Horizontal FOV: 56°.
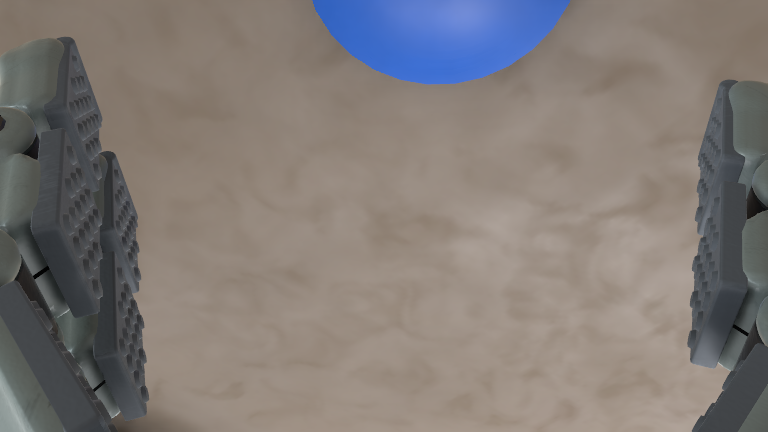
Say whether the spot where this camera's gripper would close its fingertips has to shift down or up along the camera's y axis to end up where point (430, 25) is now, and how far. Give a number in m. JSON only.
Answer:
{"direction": "up", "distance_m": 0.041}

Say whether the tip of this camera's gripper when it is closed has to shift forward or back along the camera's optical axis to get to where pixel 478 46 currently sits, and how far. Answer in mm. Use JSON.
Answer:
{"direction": "forward", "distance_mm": 89}

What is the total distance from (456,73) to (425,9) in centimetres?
3.4

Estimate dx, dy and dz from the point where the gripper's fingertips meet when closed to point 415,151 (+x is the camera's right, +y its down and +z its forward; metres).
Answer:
(0.009, -0.009, 0.157)

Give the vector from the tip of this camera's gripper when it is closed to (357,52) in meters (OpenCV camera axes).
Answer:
(-0.013, -0.039, 0.106)

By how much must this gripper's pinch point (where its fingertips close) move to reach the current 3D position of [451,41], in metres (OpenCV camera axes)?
(0.018, -0.038, 0.086)

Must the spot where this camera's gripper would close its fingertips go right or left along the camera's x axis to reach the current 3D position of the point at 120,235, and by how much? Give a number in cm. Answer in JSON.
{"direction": "left", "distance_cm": 5.3}

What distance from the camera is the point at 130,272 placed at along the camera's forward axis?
140 mm

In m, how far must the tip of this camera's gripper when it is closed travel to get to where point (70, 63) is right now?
0.062

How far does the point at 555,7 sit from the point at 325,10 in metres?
0.076

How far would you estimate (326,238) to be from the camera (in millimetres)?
336

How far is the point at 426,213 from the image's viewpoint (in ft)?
1.062

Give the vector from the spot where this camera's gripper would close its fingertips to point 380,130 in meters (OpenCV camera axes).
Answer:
(-0.005, -0.017, 0.150)

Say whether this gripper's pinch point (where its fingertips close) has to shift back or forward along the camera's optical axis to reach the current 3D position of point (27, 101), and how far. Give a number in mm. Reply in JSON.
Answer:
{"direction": "back", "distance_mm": 30}

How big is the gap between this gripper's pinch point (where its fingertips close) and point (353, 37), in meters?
0.107

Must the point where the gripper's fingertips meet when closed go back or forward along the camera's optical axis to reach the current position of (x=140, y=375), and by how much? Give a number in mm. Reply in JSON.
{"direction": "back", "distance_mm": 25}

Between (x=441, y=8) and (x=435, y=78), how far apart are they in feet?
0.127

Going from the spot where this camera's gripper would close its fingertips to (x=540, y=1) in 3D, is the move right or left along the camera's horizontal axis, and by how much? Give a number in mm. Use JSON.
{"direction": "right", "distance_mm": 45}

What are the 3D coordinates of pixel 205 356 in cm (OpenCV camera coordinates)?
(-9.8, 7.7, 39.7)

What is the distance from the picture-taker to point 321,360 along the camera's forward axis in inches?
15.62
